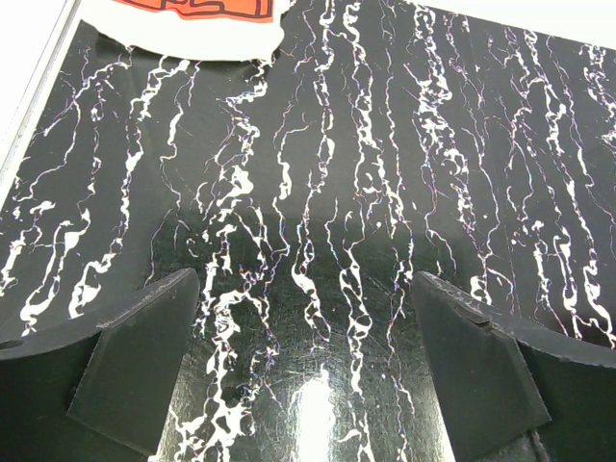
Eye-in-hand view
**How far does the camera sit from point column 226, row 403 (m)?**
Its depth is about 0.351 metres.

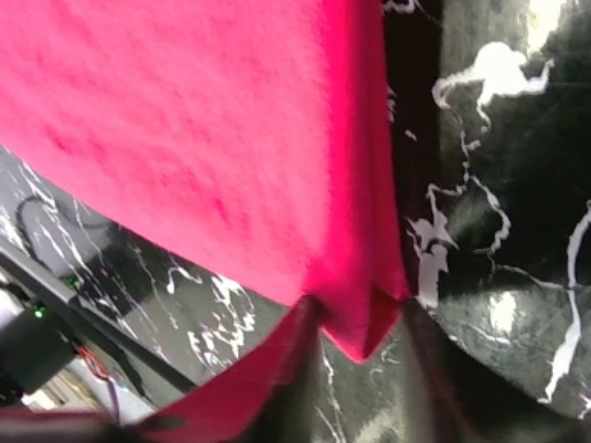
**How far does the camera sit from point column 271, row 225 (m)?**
Its depth is about 0.141 metres.

